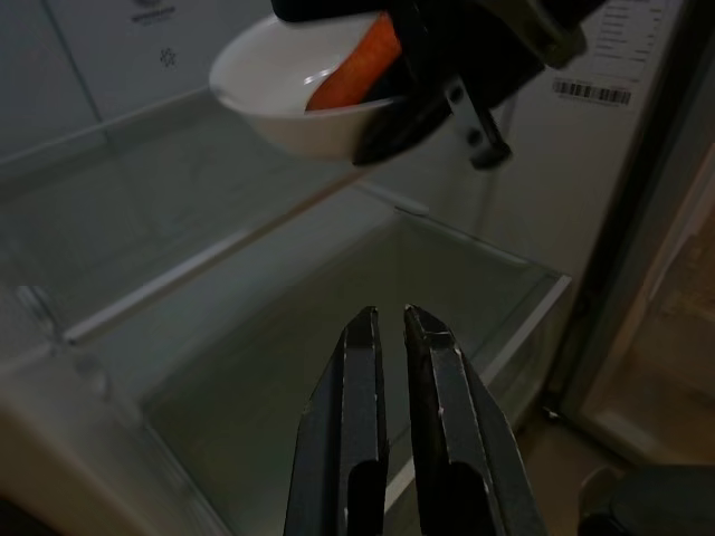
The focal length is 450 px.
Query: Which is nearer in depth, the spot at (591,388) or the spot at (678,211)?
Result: The spot at (678,211), I think.
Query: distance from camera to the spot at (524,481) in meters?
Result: Close to 0.064 m.
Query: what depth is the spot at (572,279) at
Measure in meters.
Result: 0.533 m.
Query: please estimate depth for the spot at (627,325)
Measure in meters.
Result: Its depth is about 0.505 m.
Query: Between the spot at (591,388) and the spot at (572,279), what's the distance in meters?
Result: Close to 0.166 m.
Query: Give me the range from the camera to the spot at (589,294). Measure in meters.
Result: Maybe 0.531 m.
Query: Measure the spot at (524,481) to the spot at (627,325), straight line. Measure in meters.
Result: Looks like 0.521 m.
